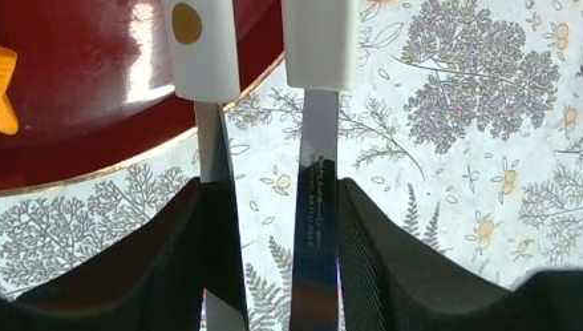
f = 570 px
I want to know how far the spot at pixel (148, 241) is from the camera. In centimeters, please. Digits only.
10.0
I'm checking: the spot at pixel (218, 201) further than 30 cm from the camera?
No
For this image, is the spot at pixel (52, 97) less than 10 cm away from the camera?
No
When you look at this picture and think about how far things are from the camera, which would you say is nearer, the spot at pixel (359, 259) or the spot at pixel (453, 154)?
spot at pixel (359, 259)
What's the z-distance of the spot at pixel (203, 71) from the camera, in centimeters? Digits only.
11.5
